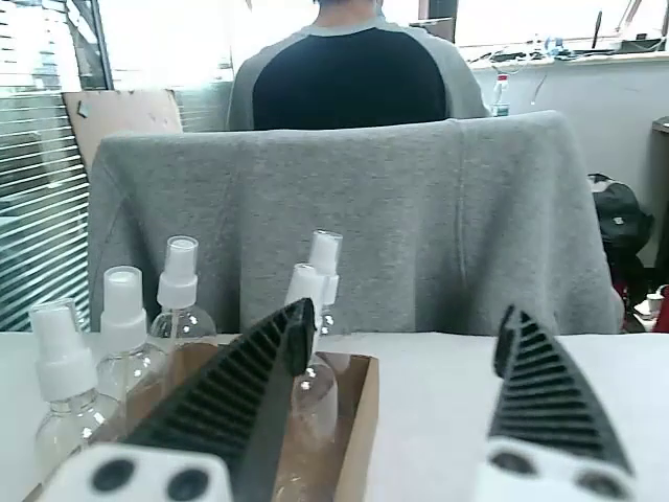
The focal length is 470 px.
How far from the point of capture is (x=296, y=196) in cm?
42.7

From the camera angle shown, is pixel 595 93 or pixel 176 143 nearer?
pixel 176 143

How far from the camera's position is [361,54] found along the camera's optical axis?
65.9 centimetres

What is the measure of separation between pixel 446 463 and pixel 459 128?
0.892ft

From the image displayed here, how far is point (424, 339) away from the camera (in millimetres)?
456

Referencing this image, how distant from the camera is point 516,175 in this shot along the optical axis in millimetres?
423

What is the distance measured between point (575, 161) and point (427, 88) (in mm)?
284

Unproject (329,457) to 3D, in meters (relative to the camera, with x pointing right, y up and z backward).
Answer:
(-0.010, -0.143, -0.328)

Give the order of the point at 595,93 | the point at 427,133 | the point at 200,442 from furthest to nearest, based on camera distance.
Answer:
1. the point at 595,93
2. the point at 427,133
3. the point at 200,442

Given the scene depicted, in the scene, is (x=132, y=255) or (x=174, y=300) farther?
(x=132, y=255)

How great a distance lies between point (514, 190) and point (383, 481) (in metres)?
0.270

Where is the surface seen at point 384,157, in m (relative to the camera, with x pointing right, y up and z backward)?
(0.035, 0.083, -0.415)

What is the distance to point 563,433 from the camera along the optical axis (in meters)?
0.081

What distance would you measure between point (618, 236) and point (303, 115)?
1.088 m

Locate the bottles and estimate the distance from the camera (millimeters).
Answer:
(303,286), 282 millimeters

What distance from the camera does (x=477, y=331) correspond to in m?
0.470

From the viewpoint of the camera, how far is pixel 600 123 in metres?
1.918

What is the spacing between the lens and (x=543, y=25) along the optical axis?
193.1 centimetres
